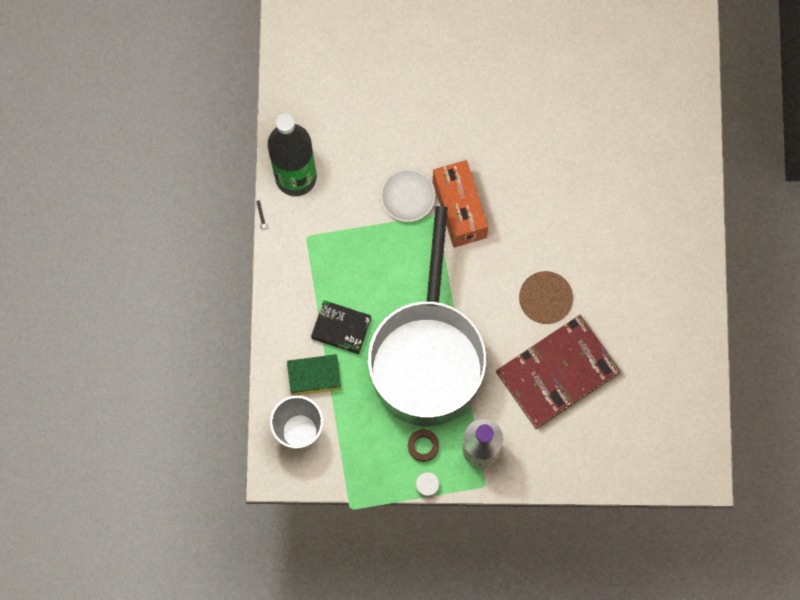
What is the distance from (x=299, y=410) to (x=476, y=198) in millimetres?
485

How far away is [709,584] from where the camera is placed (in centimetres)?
391.1

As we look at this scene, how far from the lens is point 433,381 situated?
3329 millimetres

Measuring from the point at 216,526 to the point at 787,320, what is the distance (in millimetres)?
1287

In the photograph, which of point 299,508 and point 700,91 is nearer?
point 700,91

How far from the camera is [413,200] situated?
340.7 centimetres

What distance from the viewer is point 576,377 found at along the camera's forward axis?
10.852 feet

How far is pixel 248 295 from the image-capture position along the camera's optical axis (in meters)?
4.06

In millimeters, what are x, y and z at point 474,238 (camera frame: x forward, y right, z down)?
(3369, 133, -109)

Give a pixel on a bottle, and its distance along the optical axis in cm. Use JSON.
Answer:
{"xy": [292, 157], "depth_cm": 321.9}

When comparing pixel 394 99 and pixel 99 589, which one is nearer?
pixel 394 99

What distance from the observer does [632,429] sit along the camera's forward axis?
331.2 centimetres

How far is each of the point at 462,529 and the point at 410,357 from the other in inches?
28.26

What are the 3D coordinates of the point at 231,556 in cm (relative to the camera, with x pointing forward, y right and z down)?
(393.0, -35.0, 53.2)

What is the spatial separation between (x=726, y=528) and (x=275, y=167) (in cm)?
131.4

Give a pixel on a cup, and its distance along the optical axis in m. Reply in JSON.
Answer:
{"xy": [296, 422], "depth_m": 3.314}

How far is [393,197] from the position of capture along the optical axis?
11.183 ft

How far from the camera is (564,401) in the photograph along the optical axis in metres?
3.30
